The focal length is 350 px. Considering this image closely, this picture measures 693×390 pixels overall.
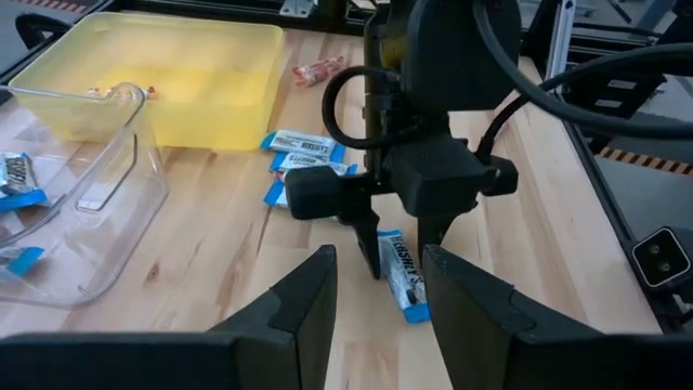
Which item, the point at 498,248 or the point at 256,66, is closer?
the point at 498,248

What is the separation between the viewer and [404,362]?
0.271 m

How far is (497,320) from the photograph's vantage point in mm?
63

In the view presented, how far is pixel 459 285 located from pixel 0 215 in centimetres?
42.2

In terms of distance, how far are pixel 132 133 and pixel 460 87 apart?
25.0 centimetres

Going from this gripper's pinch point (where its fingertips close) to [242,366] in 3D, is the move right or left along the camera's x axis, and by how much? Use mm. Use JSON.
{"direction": "left", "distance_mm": 22}

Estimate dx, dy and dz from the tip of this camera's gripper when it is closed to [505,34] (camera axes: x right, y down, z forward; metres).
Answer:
(0.067, -0.100, 0.062)

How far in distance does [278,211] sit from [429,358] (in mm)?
192

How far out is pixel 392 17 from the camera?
0.194 m

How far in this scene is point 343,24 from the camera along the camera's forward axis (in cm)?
59.9

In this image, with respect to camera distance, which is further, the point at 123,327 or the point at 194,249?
the point at 194,249

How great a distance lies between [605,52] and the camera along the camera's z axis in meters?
0.600

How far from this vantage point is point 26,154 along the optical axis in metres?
0.376

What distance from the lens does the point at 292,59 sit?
1.778 ft

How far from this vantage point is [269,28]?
1.559ft

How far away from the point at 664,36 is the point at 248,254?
2.507 ft

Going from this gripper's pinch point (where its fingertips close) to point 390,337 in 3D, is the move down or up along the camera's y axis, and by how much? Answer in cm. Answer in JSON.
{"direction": "down", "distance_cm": 9.3}

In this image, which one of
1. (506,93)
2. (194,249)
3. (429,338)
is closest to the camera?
(506,93)

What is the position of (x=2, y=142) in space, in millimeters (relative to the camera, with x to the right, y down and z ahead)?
(-385, -62, 386)

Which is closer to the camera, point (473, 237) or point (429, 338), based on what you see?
point (429, 338)

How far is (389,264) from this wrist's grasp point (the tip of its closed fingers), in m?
0.205

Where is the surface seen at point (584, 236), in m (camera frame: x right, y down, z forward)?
(0.245, 0.040, 0.363)

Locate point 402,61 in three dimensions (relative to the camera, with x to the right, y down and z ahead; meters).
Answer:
(0.027, -0.071, 0.181)

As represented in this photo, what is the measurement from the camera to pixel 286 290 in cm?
7.4

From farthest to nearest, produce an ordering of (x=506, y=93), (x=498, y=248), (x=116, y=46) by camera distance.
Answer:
1. (x=116, y=46)
2. (x=498, y=248)
3. (x=506, y=93)

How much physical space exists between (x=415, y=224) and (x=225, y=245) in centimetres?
18.5

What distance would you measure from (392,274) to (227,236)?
0.158 m
